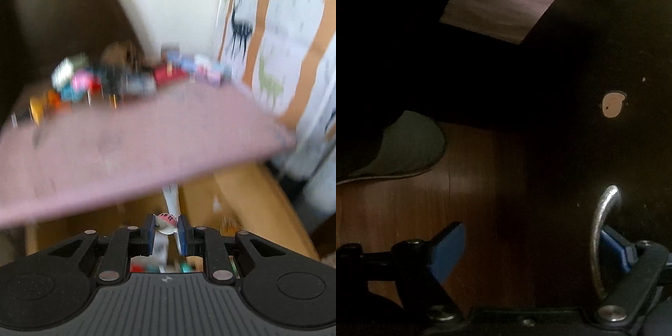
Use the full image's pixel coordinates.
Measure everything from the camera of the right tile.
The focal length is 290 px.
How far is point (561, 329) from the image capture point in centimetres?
5.1

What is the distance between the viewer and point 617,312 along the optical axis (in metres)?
0.056

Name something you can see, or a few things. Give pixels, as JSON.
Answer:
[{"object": "metal drawer handle", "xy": [595, 240]}]

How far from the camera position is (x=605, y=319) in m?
0.055

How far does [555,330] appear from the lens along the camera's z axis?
0.051 metres

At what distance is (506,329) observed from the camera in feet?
0.170
